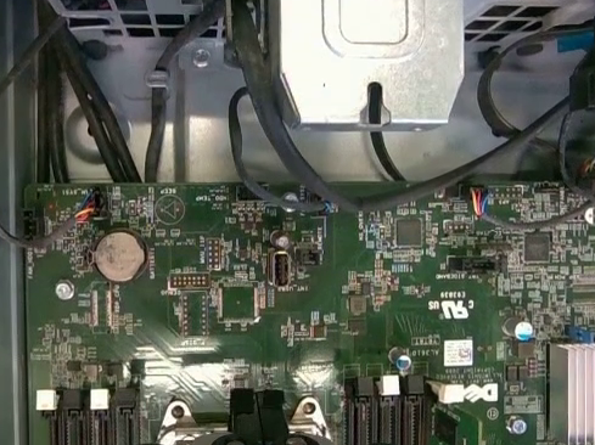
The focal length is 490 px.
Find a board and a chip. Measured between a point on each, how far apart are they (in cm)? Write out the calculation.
Board: at (256, 296), depth ≈ 20.5 cm
Chip: at (410, 226), depth ≈ 20.8 cm
Offset across the image ≈ 7.3 cm
Depth offset = 20.8 - 20.5 = 0.3 cm
Straight-line distance = √(offset across the image² + depth offset²) = √(7.3² + 0.3²) = 7.3 cm
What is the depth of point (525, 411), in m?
0.212
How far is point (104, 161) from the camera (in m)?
0.211
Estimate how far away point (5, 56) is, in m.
0.186
